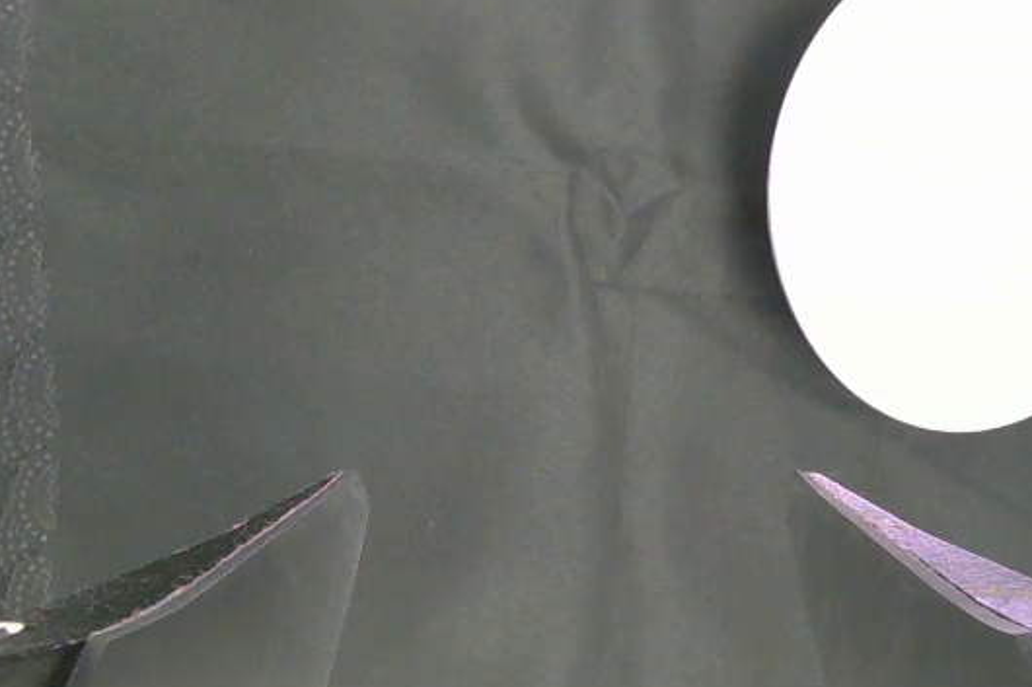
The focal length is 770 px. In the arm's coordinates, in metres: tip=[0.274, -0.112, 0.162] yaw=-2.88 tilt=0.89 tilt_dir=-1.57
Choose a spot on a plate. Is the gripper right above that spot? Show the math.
Plate: at (966, 178)
Where the gripper would land: (459, 433)
Error right in the image ~ 0.227 m
Error up in the image ~ 0.110 m
Image right, in the arm's axes = (cos(yaw), sin(yaw)) = (cos(-2.88), sin(-2.88)) = (-0.966, -0.259)
Image up, in the arm's axes = (-sin(yaw), cos(yaw)) = (0.259, -0.966)
Move = error right * image right + error up * image up = 0.227 * (-0.966, -0.259) + 0.110 * (0.259, -0.966) = (-0.191, -0.165) m
Goal = tip + move = (0.274, -0.112) + (-0.191, -0.165) = (0.083, -0.277) m
Distance to move = sqrt((-0.191)**2 + (-0.165)**2) = 0.252 m
Lined up (within 0.02 m)? 0.252 >= 0.02, so no
